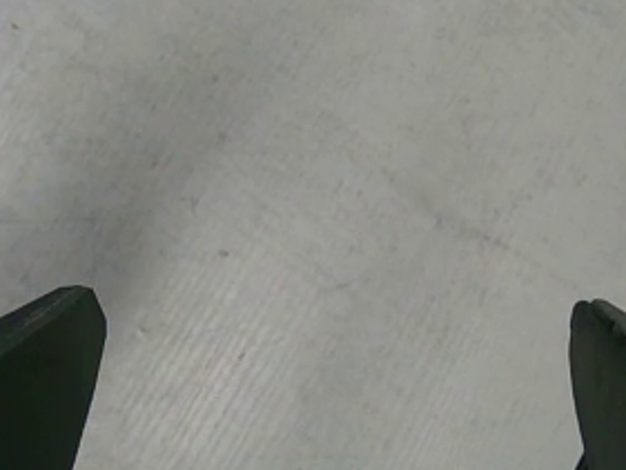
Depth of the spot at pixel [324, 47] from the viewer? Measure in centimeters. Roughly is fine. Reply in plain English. Looking through the camera, the spot at pixel [324, 47] is about 31 centimeters away.
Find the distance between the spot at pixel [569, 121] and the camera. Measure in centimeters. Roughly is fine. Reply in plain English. The spot at pixel [569, 121] has a depth from the camera of 35 centimeters.
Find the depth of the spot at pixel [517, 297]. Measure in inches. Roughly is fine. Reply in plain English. Along the camera's viewing axis, the spot at pixel [517, 297] is 14 inches out.
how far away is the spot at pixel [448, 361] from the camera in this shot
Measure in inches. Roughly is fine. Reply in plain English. Seen from the camera, the spot at pixel [448, 361] lies at a depth of 13 inches.
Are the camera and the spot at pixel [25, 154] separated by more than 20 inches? No
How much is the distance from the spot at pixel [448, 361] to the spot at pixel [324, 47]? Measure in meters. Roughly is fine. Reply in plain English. Between the spot at pixel [448, 361] and the spot at pixel [324, 47], the distance is 0.13 meters.
